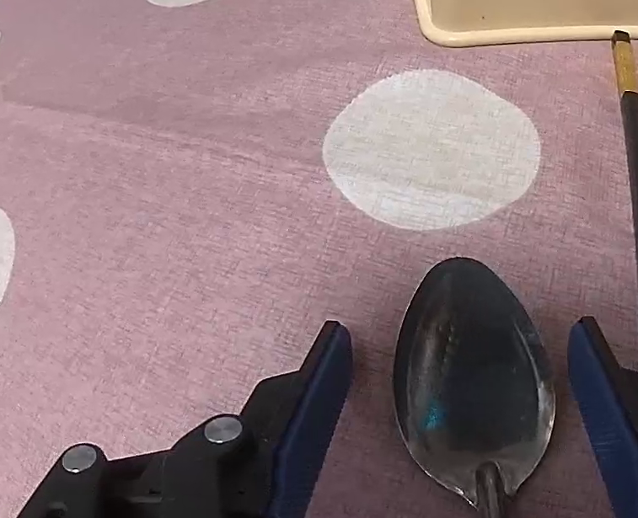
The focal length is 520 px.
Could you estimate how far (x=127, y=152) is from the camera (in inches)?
7.42

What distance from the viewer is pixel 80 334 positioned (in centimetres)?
15.2

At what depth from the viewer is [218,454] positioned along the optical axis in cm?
7.7

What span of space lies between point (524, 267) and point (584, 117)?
0.065 meters

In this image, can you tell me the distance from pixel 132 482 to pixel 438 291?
76 millimetres

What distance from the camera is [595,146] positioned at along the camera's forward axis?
14.9 cm

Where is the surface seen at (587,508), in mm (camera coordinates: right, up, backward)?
(58, -61, -99)

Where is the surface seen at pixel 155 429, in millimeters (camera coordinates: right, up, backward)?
(-47, -46, -132)

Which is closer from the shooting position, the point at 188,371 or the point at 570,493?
the point at 570,493

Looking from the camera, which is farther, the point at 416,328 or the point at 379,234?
the point at 379,234

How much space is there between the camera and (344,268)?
0.146 metres

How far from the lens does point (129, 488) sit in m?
0.077

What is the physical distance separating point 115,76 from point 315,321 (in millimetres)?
158

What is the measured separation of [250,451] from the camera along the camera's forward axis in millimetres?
81

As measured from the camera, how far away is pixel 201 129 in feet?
0.611

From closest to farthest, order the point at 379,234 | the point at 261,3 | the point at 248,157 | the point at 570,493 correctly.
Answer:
the point at 570,493
the point at 379,234
the point at 248,157
the point at 261,3

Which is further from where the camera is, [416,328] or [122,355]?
[122,355]

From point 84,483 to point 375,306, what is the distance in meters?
0.089

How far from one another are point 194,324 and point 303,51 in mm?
119

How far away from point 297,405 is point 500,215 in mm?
87

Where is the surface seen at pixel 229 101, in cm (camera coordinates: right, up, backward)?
(-3.6, 5.9, -19.1)

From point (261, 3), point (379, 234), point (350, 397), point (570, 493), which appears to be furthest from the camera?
point (261, 3)

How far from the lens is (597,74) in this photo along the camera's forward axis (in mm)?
166
